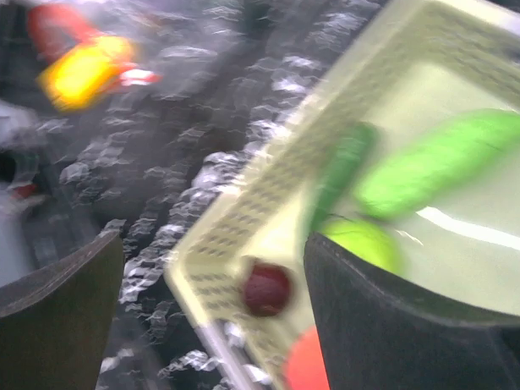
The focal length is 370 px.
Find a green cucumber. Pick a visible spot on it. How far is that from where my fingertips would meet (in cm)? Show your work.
Where the fingertips would meet: at (213, 237), depth ≈ 14.9 cm
Green cucumber: at (442, 162), depth ≈ 25.3 cm
Forward = object depth − fingertip depth = 25.3 − 14.9 = 10.4 cm
Right of the fingertips ≈ 15.8 cm
Down from the fingertips ≈ -3.9 cm
Total distance = √(forward² + right² + down²) = √(10.4² + 15.8² + (-3.9)²) = 19.3 cm
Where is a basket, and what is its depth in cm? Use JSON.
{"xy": [437, 26], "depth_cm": 26.2}
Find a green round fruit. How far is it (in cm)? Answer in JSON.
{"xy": [358, 235], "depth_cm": 26.1}
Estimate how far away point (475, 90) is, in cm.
28.6
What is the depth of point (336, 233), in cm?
26.9
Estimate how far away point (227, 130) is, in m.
0.42
